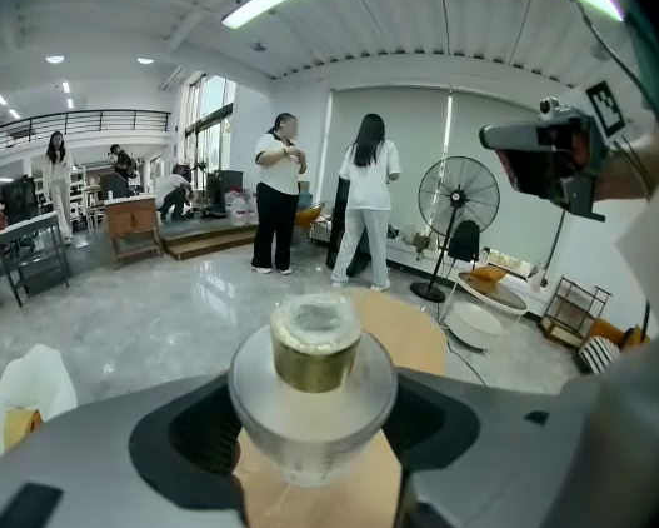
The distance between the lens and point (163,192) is 92.5 in.
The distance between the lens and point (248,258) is 91.1 in.
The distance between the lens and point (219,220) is 118.6 in.
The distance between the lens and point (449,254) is 89.8 in.
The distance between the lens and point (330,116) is 108.1 in.
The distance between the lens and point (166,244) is 78.9 in.
